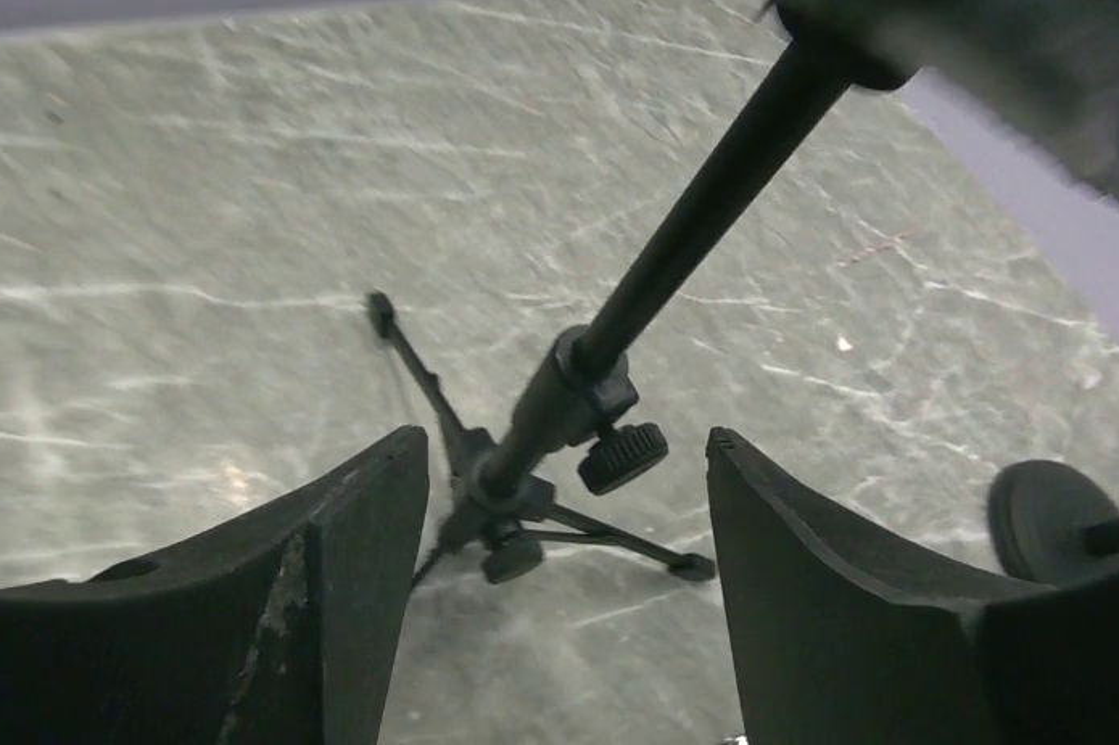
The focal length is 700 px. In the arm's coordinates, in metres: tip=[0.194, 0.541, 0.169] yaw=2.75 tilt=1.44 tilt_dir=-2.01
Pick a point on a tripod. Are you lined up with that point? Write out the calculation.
Tripod: at (517, 486)
Going straight down, the gripper lands at: (445, 604)
Gap right in the image ≈ 0.008 m
Gap up in the image ≈ 0.020 m
Image right, in the arm's axes = (cos(yaw), sin(yaw)) = (cos(2.75), sin(2.75)) = (-0.924, 0.382)
Image up, in the arm's axes = (-sin(yaw), cos(yaw)) = (-0.382, -0.924)
Move = gap right × image right + gap up × image up = 0.008 × (-0.924, 0.382) + 0.020 × (-0.382, -0.924) = (-0.015, -0.015) m
Target = tip + move = (0.194, 0.541) + (-0.015, -0.015) = (0.179, 0.526) m
Distance to move = √((-0.015)² + (-0.015)²) = 0.021 m
Lined up (within 0.02 m)? 0.021 ≥ 0.02, so no
